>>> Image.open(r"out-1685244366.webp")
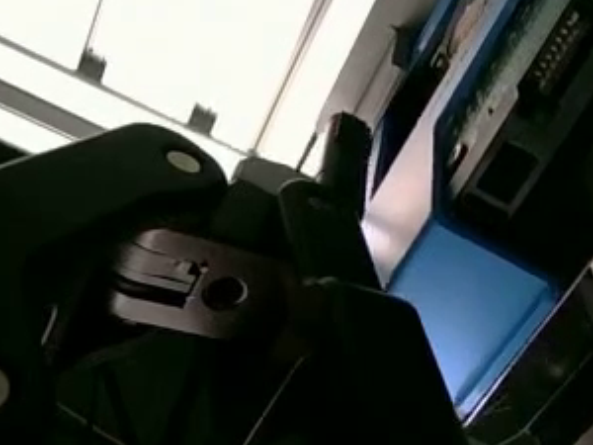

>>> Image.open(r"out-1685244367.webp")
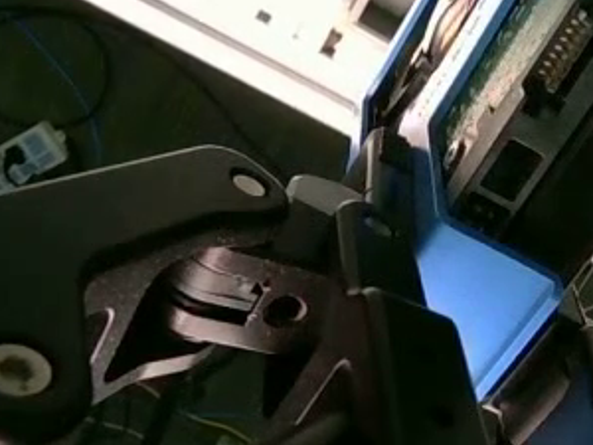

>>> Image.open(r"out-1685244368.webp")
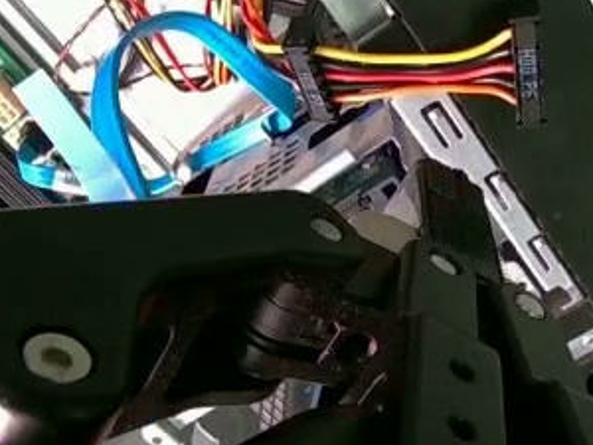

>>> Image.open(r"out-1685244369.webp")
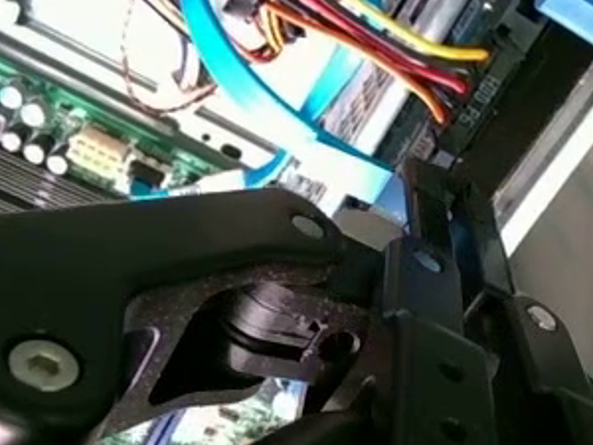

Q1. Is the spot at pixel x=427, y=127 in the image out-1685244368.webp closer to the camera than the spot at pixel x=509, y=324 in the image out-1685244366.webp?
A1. no

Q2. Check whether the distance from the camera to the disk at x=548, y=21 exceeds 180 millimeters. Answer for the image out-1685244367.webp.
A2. no

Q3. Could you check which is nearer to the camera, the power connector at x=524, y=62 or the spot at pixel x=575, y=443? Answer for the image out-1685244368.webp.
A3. spot at pixel x=575, y=443

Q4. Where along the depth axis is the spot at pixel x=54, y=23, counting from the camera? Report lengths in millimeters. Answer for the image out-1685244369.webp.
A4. 314

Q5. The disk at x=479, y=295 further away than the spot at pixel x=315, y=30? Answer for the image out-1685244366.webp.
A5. no

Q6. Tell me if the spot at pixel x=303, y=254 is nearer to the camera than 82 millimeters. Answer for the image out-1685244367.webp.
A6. no

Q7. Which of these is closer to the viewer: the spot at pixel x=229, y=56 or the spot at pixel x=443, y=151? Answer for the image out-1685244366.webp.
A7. spot at pixel x=443, y=151

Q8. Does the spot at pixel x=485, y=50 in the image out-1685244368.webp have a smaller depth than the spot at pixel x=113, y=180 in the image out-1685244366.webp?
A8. no

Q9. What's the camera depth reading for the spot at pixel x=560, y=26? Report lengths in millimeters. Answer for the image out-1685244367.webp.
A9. 121

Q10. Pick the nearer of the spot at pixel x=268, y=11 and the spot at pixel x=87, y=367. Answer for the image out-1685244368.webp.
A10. spot at pixel x=87, y=367

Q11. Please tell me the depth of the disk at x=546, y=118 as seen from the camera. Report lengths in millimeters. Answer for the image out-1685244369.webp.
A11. 165

